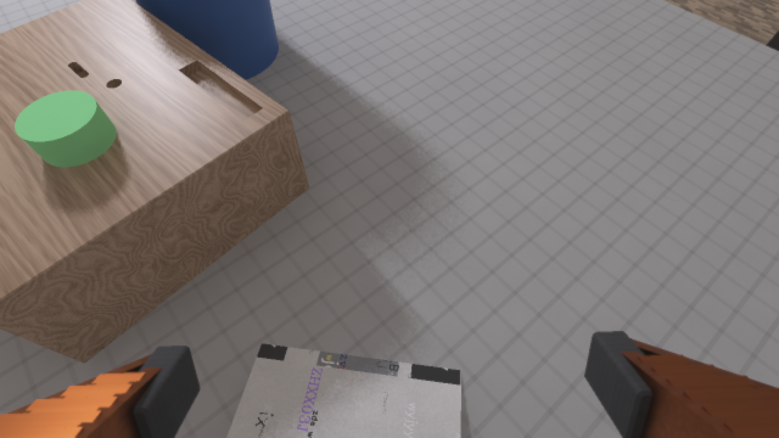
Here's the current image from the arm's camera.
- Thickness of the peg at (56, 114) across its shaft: 28 mm
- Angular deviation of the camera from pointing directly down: 34 deg
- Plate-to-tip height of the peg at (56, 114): 14 mm
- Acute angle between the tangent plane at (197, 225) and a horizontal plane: 90 deg
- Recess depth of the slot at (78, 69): 6 mm
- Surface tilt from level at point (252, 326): 0 deg
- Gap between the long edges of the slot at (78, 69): 4 mm
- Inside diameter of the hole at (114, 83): 7 mm
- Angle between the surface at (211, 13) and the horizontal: 88 deg
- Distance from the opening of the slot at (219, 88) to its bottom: 5 mm
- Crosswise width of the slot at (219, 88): 10 mm
